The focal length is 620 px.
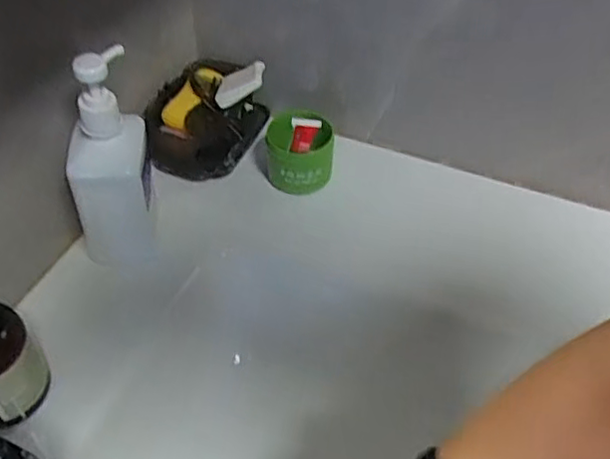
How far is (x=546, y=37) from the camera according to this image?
0.805 meters

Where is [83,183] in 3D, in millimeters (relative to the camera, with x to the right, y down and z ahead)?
(-184, -38, 512)

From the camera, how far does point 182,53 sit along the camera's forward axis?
0.702m

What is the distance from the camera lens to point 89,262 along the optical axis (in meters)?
0.596

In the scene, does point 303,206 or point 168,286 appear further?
point 303,206

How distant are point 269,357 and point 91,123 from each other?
0.893 feet

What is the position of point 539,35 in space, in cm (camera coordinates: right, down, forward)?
(30.2, -24.9, 79.4)

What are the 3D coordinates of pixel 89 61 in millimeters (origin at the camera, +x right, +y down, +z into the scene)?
(-164, -128, 470)

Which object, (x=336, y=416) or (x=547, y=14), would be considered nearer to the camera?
(x=336, y=416)

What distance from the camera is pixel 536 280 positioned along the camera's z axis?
71.9cm

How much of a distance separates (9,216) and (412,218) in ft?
1.398

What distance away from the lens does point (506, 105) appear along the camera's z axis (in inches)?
32.43

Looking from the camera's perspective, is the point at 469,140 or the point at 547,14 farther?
the point at 469,140

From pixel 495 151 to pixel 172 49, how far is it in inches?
19.52

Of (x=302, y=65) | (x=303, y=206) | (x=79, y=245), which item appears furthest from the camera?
(x=302, y=65)

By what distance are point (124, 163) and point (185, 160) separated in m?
0.142

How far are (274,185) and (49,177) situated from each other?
227 mm

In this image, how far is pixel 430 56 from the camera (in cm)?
76.3

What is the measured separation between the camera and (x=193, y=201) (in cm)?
63.8

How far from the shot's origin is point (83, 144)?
0.510m

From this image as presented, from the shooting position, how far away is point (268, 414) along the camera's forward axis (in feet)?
1.974

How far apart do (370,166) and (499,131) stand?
0.265m

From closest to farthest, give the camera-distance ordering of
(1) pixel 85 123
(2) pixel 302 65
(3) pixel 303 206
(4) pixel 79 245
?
(1) pixel 85 123 < (4) pixel 79 245 < (3) pixel 303 206 < (2) pixel 302 65
